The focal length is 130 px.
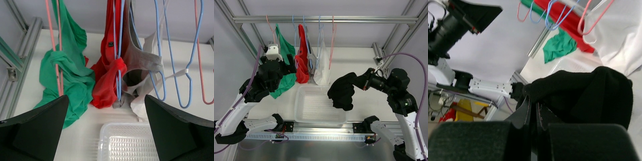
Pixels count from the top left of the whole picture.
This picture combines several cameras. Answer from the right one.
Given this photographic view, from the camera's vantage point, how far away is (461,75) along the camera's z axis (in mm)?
582

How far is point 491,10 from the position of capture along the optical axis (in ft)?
1.04

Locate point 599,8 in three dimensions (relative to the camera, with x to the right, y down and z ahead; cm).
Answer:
(16.2, -18.5, 32.4)

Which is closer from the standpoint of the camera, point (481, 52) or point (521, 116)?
point (521, 116)

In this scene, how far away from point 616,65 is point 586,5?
229 mm

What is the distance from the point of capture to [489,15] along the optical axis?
0.32 m

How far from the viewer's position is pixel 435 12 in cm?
57.2

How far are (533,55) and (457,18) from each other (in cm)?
58.6

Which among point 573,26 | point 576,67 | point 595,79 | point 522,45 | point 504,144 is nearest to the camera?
point 504,144

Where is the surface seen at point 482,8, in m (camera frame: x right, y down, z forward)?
(-0.126, -0.175, 0.308)

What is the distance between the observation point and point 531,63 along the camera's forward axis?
86.0 cm

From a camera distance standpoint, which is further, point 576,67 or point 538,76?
point 538,76

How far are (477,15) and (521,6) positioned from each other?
0.53 meters

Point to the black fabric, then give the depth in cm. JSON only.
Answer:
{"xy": [585, 97], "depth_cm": 13.2}

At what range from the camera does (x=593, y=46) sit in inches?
16.74

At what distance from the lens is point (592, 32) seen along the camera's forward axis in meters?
0.36

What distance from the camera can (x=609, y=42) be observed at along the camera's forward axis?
15.81 inches
